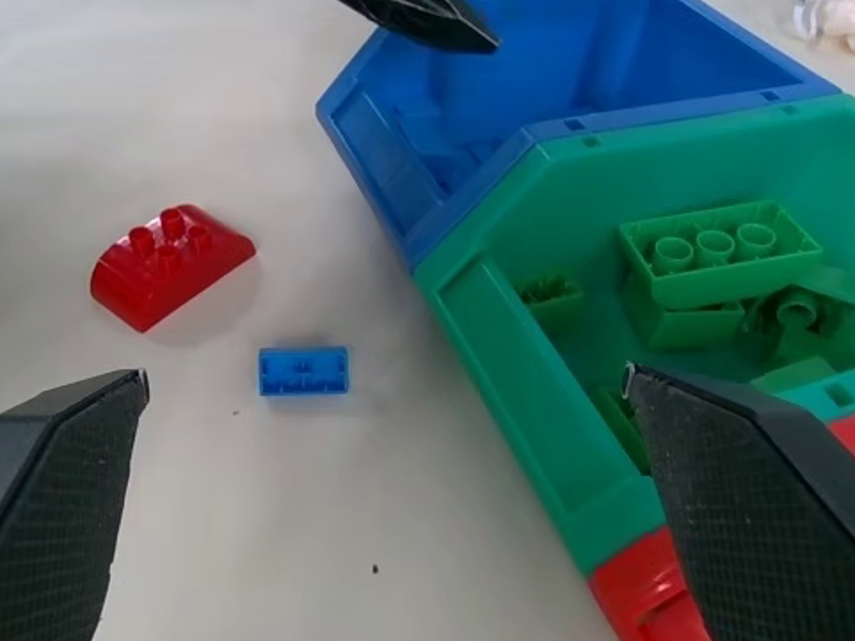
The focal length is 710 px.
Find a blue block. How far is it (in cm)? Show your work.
Location: (427, 125)
Edges: (351, 168), (720, 14)
Size in the image = √((720 − 351)² + (168 − 14)²) = 400 px
True size ≈ 17.5 cm
Depth = focal length × true size / size in the image = 710 × 17.5 / 400 = 31.1 cm
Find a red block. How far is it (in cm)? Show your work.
Location: (171, 258)
Edges: (103, 304), (220, 223)
Size in the image = √((220 − 103)² + (304 − 223)²) = 142 px
True size ≈ 5.6 cm
Depth = focal length × true size / size in the image = 710 × 5.6 / 142 = 28.0 cm
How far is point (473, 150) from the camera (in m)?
0.329
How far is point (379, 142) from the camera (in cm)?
29.1
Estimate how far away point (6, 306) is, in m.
0.271
